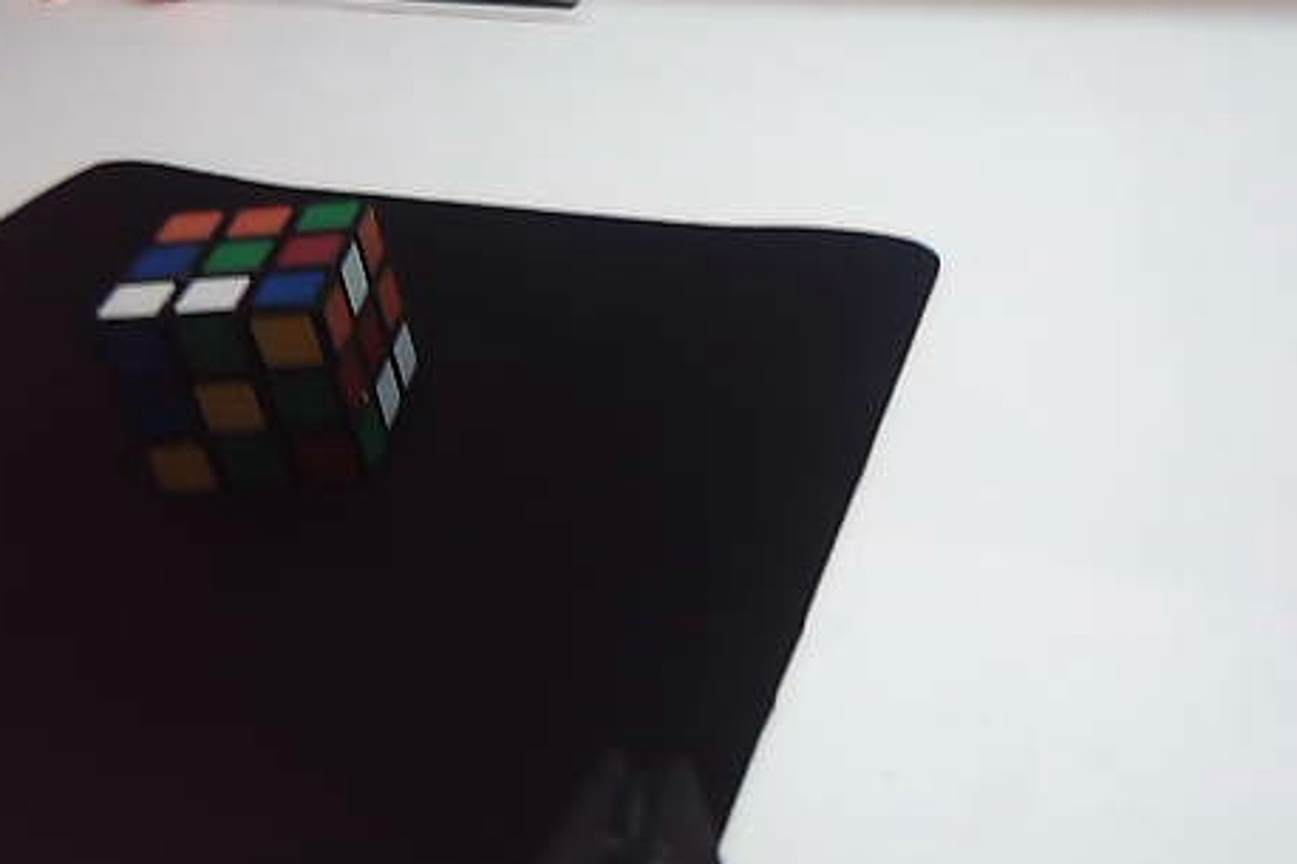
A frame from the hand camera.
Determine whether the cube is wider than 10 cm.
No

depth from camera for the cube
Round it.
32 cm

